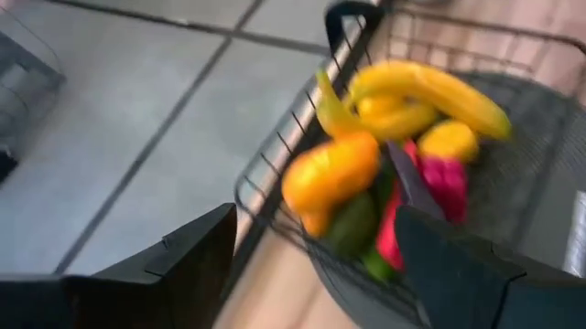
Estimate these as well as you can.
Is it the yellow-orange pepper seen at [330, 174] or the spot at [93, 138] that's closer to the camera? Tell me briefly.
Closer: the yellow-orange pepper seen at [330, 174]
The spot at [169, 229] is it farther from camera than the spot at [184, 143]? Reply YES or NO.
NO
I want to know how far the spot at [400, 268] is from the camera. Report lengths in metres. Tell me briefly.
The spot at [400, 268] sits about 0.28m away.
